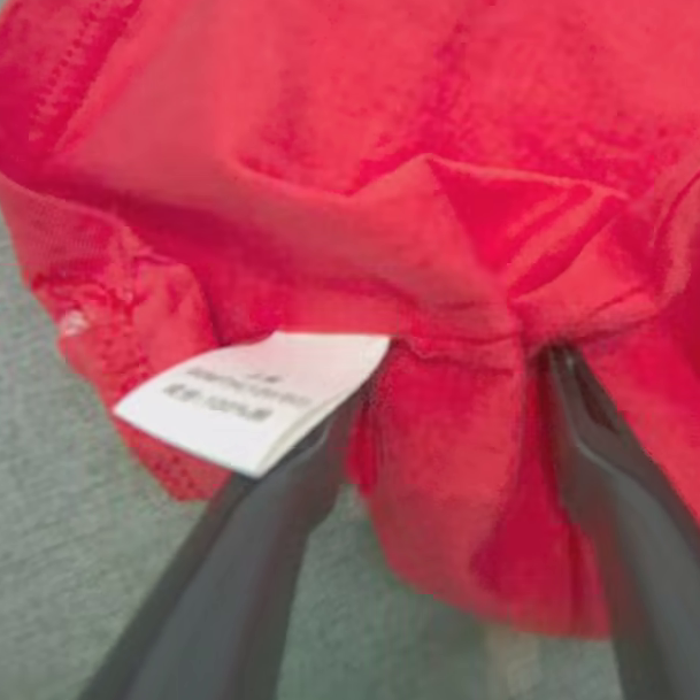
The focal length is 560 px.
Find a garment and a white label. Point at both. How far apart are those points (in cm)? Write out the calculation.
Garment: at (486, 146), depth ≈ 10.4 cm
White label: at (241, 399), depth ≈ 8.1 cm
Gap across the image ≈ 5.8 cm
Depth gap = 10.4 - 8.1 = 2.3 cm
Straight-line distance = √(gap across the image² + depth gap²) = √(5.8² + 2.3²) = 6.2 cm
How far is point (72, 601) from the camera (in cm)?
9.0
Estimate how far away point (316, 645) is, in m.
0.093
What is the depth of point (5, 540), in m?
0.090
